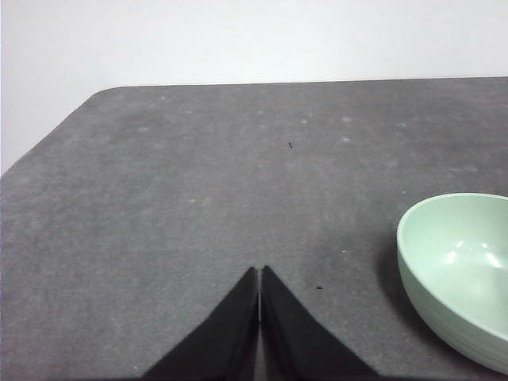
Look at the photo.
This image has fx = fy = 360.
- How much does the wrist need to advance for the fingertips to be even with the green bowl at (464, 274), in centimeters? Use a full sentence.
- In the gripper's forward direction, the gap from the tips to the green bowl at (464, 274) measures 13.1 centimeters.
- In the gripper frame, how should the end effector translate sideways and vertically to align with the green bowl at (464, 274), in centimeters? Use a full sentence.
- Aligning the claw with the green bowl at (464, 274) in the tool frame takes 15.4 centimeters right and 8.5 centimeters down.
